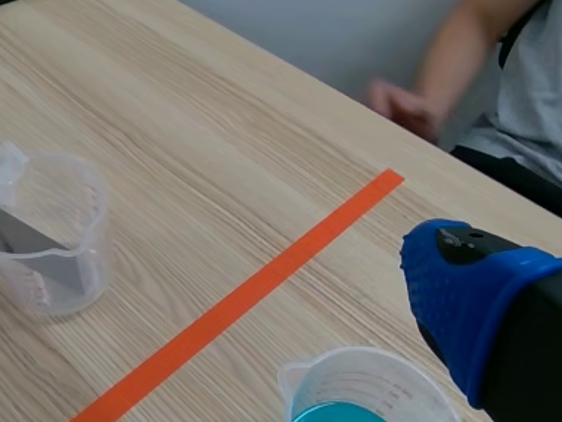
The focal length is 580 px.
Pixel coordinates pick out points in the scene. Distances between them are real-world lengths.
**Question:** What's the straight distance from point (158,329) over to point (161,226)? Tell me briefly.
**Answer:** It comes to 98 millimeters.

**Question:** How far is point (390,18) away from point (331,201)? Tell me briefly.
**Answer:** ~578 millimeters

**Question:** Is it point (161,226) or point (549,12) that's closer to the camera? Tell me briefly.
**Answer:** Pretty sure it's point (161,226).

